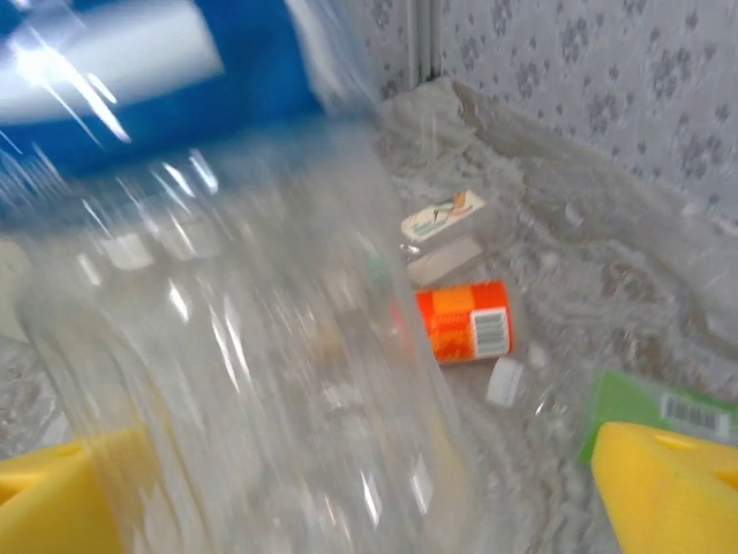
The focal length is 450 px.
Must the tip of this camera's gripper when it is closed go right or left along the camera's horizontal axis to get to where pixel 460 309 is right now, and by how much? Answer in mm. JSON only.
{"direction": "right", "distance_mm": 63}

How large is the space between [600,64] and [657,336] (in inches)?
12.29

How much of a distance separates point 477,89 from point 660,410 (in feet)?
1.773

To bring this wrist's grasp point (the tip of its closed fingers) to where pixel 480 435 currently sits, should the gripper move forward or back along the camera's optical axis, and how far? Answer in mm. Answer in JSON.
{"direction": "forward", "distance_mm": 226}

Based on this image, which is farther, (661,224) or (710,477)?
(661,224)

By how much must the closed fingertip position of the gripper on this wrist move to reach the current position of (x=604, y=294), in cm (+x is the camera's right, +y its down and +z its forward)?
(20.2, -2.0, 29.4)

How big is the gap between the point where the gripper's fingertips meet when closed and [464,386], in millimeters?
266

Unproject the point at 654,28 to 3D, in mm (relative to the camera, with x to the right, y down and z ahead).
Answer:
(272, -239, 427)

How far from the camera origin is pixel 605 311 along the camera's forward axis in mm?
377

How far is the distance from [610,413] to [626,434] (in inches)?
8.16

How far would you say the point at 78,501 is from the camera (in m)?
0.070

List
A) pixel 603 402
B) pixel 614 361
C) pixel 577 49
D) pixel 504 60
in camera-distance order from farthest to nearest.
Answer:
pixel 504 60
pixel 577 49
pixel 614 361
pixel 603 402

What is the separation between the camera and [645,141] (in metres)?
0.487

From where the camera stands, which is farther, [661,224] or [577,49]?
[577,49]

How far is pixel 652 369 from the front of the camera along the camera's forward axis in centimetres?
33.8

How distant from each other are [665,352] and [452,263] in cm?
18.7

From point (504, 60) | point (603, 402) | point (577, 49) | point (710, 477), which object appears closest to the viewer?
point (710, 477)

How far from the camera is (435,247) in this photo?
1.248 ft

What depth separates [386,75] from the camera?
2.350ft

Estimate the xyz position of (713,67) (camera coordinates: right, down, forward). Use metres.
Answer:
(0.308, -0.189, 0.402)

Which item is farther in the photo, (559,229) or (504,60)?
(504,60)

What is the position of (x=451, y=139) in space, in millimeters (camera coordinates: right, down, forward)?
(103, -176, 571)

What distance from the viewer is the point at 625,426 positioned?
0.281ft

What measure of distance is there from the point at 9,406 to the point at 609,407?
0.460 m

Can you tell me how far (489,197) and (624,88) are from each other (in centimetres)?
18.6

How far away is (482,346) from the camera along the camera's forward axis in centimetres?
32.0

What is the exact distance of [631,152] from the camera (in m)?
0.508
